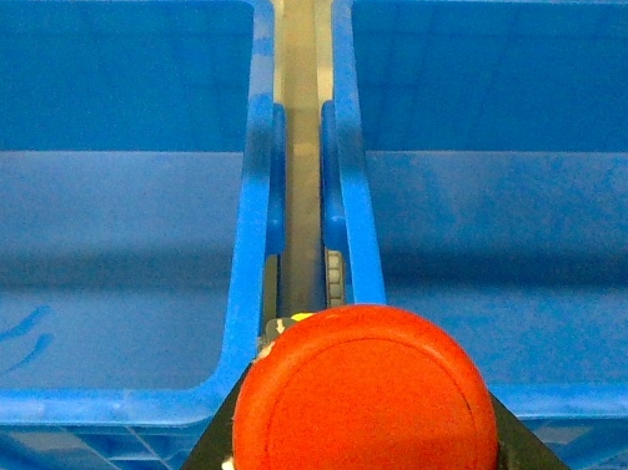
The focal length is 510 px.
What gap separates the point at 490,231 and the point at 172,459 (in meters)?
0.326

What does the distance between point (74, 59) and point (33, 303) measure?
0.196m

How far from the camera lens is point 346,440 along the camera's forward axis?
0.064 meters

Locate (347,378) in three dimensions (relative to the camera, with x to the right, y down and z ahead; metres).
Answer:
(0.004, 0.019, 0.066)

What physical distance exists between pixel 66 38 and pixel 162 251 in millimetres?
178

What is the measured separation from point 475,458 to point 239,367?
0.468 feet

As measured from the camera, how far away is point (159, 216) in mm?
443

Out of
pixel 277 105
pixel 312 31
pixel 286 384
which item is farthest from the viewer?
pixel 312 31

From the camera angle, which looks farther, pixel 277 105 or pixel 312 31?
pixel 312 31

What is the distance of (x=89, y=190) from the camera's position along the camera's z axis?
18.04 inches

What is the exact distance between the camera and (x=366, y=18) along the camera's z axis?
38.7 centimetres

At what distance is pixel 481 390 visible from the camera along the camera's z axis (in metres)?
0.070

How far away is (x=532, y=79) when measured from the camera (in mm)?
438

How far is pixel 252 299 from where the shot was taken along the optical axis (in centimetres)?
21.9

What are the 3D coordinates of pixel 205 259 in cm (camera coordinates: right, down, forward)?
(-9.1, 2.2, 41.8)

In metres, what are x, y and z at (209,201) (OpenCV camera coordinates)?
(-0.094, -0.029, 0.453)

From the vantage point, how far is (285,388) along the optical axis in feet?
0.215

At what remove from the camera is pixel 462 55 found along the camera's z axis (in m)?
0.416

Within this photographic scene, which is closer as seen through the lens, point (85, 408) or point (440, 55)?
point (85, 408)

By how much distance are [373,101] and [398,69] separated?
0.120 ft

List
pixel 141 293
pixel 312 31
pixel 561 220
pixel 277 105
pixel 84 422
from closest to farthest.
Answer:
1. pixel 84 422
2. pixel 277 105
3. pixel 141 293
4. pixel 561 220
5. pixel 312 31

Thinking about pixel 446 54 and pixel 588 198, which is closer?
pixel 446 54
